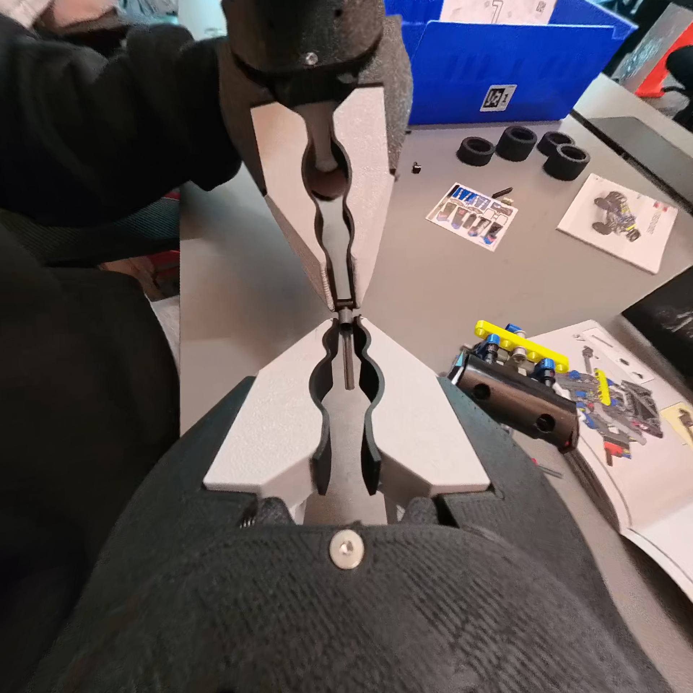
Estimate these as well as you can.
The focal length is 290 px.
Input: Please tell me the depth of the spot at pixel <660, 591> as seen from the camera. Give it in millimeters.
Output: Looks like 167 mm.
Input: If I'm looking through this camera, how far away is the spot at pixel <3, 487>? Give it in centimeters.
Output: About 13.3 cm from the camera.
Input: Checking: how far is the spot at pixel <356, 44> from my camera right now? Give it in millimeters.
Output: Estimated at 132 mm.
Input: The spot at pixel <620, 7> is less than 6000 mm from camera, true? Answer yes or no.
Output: yes
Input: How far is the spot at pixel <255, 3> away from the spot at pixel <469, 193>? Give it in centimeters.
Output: Around 28.1 cm.
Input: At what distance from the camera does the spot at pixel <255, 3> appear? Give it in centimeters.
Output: The depth is 13.2 cm.
